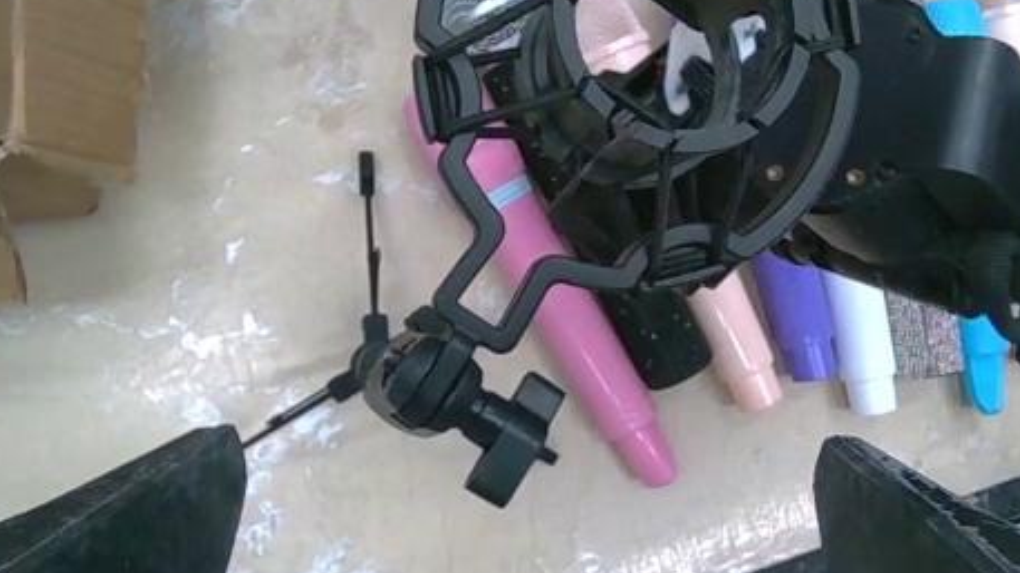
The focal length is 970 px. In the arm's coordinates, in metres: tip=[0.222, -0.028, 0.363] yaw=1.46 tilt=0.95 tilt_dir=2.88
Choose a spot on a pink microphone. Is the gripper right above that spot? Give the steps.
Pink microphone: pixel (572, 322)
Going straight down, the gripper lands at: (414, 406)
Offset right in the image: about 0.077 m
Offset up in the image: about 0.043 m
Image right, in the arm's axes = (cos(yaw), sin(yaw)) = (cos(1.46), sin(1.46)) = (0.111, 0.994)
Image up, in the arm's axes = (-sin(yaw), cos(yaw)) = (-0.994, 0.111)
Move = offset right * image right + offset up * image up = 0.077 * (0.111, 0.994) + 0.043 * (-0.994, 0.111) = (-0.034, 0.081) m
Goal = tip + move = (0.222, -0.028) + (-0.034, 0.081) = (0.188, 0.053) m
Distance to move = sqrt((-0.034)^2 + 0.081^2) = 0.088 m
Lined up (within 0.02 m)? 0.088 >= 0.02, so no
